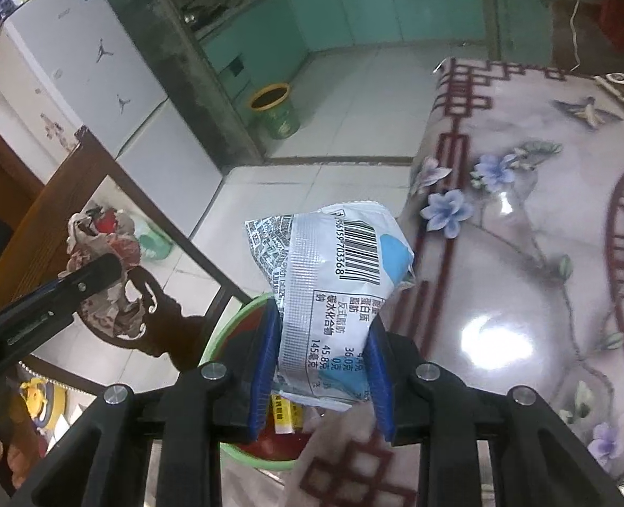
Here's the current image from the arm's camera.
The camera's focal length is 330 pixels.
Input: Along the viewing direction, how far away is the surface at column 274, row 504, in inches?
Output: 33.9 inches
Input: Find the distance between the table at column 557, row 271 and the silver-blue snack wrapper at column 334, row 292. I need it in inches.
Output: 11.2 inches
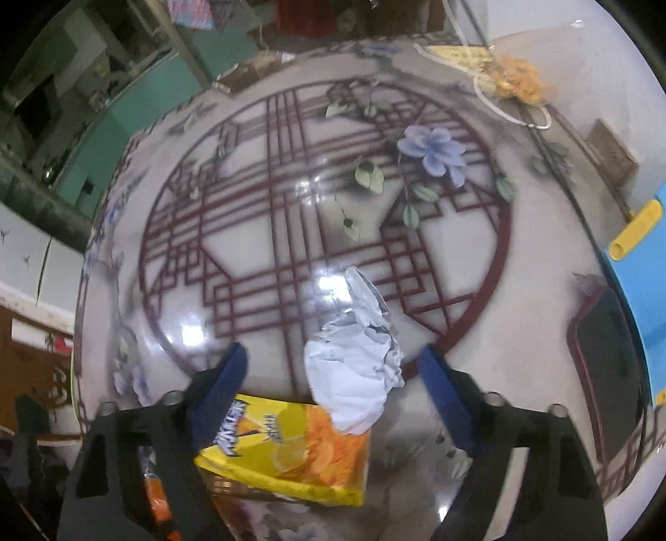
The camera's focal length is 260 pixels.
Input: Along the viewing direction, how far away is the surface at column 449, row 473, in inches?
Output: 5.2 inches
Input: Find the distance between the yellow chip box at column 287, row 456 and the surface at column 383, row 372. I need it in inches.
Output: 2.8 inches
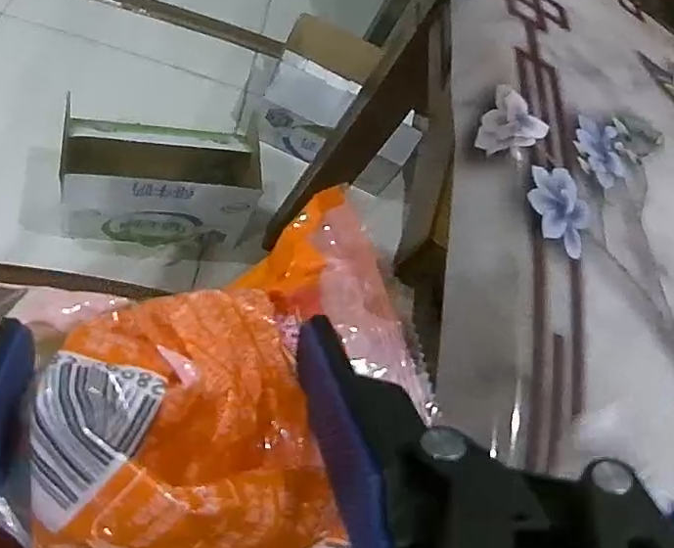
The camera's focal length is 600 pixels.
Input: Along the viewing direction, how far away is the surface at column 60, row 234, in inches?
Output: 38.3 inches
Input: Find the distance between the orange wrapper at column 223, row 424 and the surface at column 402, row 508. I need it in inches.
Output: 1.8 inches
